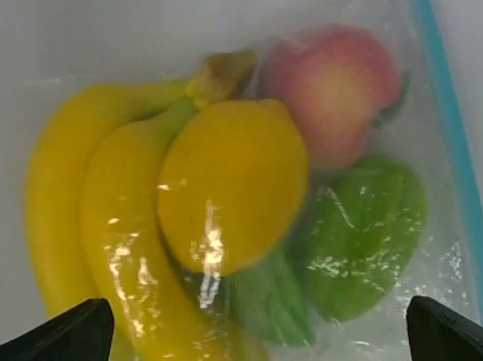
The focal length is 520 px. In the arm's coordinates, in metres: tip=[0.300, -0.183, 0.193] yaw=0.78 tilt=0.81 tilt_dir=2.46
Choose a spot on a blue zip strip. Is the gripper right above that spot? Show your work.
Blue zip strip: at (434, 46)
Spot straight below the gripper: (288, 265)
Gap right in the image ~ 0.083 m
Gap up in the image ~ 0.123 m
Image right, in the arm's axes = (cos(yaw), sin(yaw)) = (cos(0.78), sin(0.78)) = (0.711, 0.703)
Image up, in the arm's axes = (-sin(yaw), cos(yaw)) = (-0.703, 0.711)
Move = gap right * image right + gap up * image up = 0.083 * (0.711, 0.703) + 0.123 * (-0.703, 0.711) = (-0.027, 0.146) m
Goal = tip + move = (0.300, -0.183) + (-0.027, 0.146) = (0.273, -0.037) m
Distance to move = sqrt((-0.027)**2 + 0.146**2) = 0.148 m
Lined up (within 0.02 m)? 0.148 >= 0.02, so no
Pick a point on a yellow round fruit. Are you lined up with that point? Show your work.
Yellow round fruit: at (234, 175)
Spot straight below the gripper: (288, 265)
Gap right in the image ~ -0.020 m
Gap up in the image ~ 0.045 m
Image right, in the arm's axes = (cos(yaw), sin(yaw)) = (cos(0.78), sin(0.78)) = (0.711, 0.703)
Image up, in the arm's axes = (-sin(yaw), cos(yaw)) = (-0.703, 0.711)
Move = gap right * image right + gap up * image up = -0.020 * (0.711, 0.703) + 0.045 * (-0.703, 0.711) = (-0.046, 0.018) m
Goal = tip + move = (0.300, -0.183) + (-0.046, 0.018) = (0.254, -0.165) m
Distance to move = sqrt((-0.046)**2 + 0.018**2) = 0.049 m
Lined up (within 0.02 m)? 0.049 >= 0.02, so no
